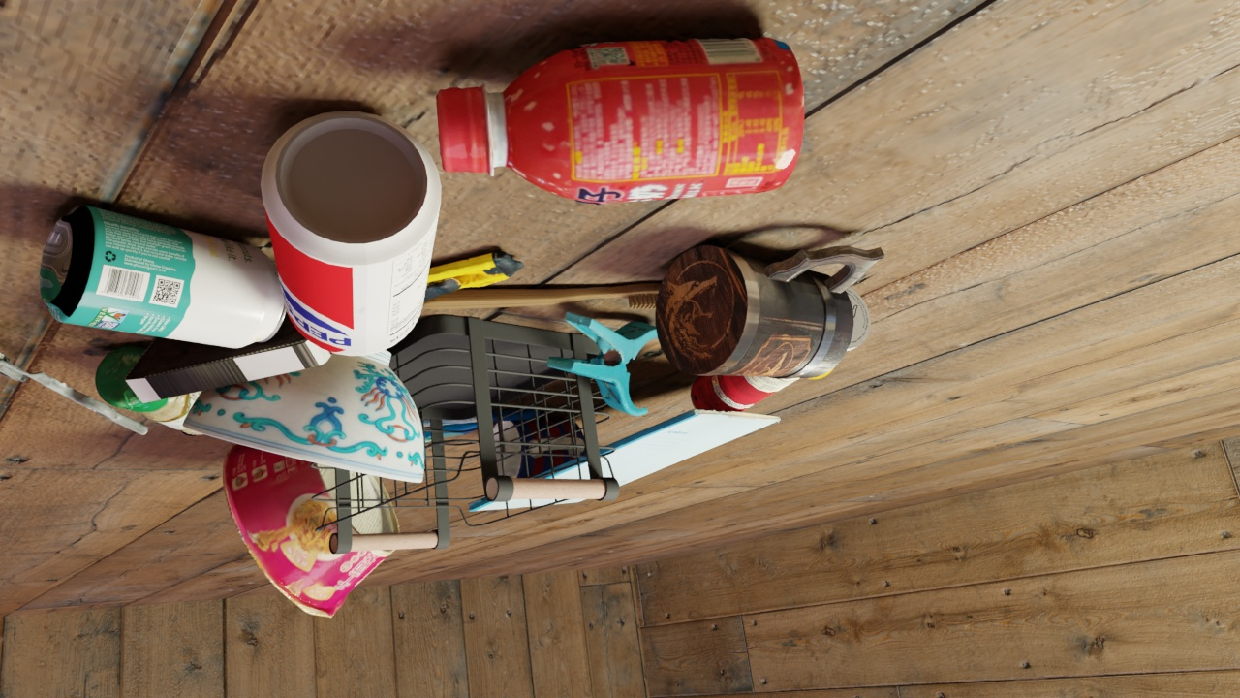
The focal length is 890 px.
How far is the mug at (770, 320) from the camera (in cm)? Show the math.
Edges: (656, 310), (866, 313)
True size across the view ≈ 13.5 cm
Apparent size = √((866 − 656)² + (313 − 310)²) = 210 px
Depth = focal length × true size ÷ apparent size = 890 × 13.5 ÷ 210 = 57.2 cm
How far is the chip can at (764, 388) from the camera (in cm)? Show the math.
Edges: (695, 408), (867, 307)
True size across the view ≈ 16.5 cm
Apparent size = √((867 − 695)² + (408 − 307)²) = 199 px
Depth = focal length × true size ÷ apparent size = 890 × 16.5 ÷ 199 = 73.8 cm
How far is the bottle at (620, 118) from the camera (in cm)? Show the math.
Edges: (439, 128), (803, 116)
True size across the view ≈ 14.4 cm
Apparent size = √((803 − 439)² + (128 − 116)²) = 364 px
Depth = focal length × true size ÷ apparent size = 890 × 14.4 ÷ 364 = 35.2 cm
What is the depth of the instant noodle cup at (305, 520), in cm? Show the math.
Edges: (233, 519), (396, 519)
True size across the view ≈ 14.9 cm
Apparent size = 396 − 233 = 163 px
Depth = focal length × true size ÷ apparent size = 890 × 14.9 ÷ 163 = 81.4 cm
